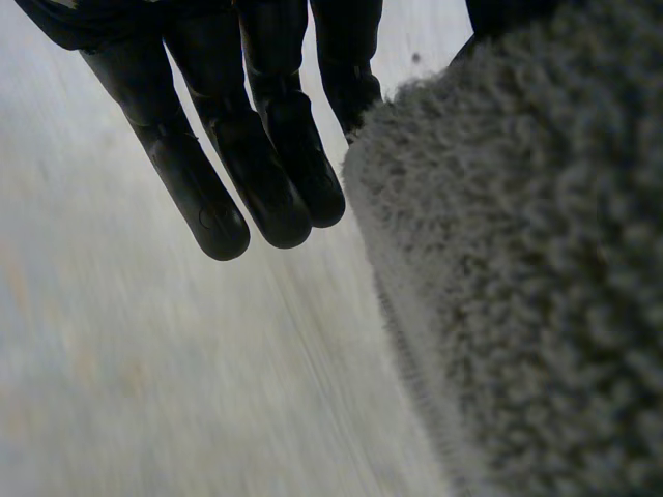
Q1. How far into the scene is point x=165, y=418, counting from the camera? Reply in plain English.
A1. Approximately 564 millimetres.

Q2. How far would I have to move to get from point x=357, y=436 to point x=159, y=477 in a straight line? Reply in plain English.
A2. Straight line: 288 millimetres.

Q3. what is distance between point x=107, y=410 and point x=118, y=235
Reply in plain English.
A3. My estimate is 250 millimetres.

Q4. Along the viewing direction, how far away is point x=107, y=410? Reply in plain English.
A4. Approximately 548 millimetres.

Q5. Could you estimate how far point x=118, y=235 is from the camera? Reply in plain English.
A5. Point x=118, y=235 sits about 613 millimetres away.

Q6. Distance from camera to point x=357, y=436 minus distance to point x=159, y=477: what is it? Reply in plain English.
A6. The gap is 88 millimetres.

